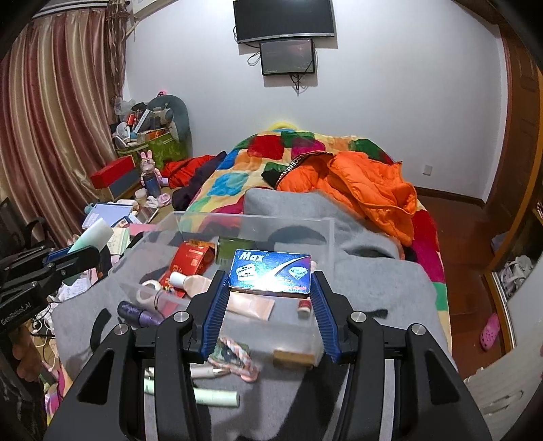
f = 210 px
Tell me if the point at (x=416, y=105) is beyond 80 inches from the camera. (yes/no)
no

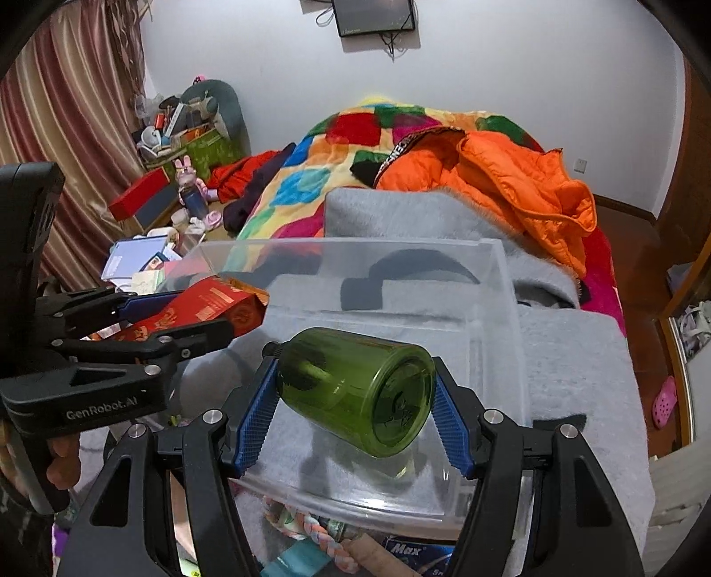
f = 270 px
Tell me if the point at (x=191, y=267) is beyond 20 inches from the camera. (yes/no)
no

